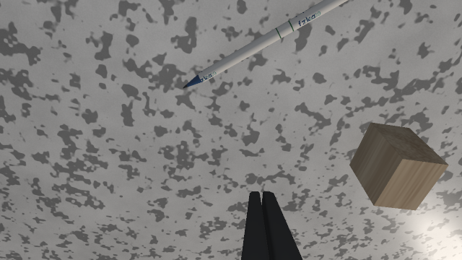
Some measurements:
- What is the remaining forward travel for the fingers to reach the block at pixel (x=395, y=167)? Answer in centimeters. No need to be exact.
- The block at pixel (x=395, y=167): 8cm.
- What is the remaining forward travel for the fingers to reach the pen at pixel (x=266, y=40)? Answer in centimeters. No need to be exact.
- The pen at pixel (x=266, y=40): 12cm.
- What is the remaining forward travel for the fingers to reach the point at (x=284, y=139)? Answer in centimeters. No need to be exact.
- The point at (x=284, y=139): 13cm.
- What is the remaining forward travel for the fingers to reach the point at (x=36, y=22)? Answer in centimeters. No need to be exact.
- The point at (x=36, y=22): 12cm.
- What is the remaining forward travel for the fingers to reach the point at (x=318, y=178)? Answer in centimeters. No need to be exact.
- The point at (x=318, y=178): 13cm.
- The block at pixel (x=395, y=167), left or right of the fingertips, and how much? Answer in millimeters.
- It comes to 99mm to the right.
